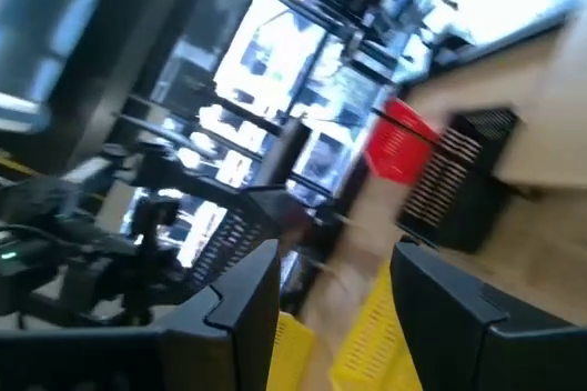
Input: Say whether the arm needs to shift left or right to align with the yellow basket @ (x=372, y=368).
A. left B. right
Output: B
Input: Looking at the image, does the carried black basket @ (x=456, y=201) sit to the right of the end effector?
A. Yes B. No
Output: A
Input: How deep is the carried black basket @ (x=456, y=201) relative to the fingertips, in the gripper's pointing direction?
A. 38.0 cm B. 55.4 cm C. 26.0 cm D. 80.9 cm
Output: C
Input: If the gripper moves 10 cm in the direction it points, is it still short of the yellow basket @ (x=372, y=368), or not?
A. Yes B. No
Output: A
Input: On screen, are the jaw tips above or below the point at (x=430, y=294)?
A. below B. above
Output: B
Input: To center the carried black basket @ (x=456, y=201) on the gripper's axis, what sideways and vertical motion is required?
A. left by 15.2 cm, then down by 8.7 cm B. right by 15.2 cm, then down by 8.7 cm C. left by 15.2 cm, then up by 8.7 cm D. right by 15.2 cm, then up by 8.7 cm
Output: B
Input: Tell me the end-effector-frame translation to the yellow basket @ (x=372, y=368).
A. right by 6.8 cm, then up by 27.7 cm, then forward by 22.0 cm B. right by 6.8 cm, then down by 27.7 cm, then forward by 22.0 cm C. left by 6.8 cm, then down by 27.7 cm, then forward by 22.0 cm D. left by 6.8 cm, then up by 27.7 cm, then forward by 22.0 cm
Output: B
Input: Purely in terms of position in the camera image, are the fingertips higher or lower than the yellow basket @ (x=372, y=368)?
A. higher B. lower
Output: A
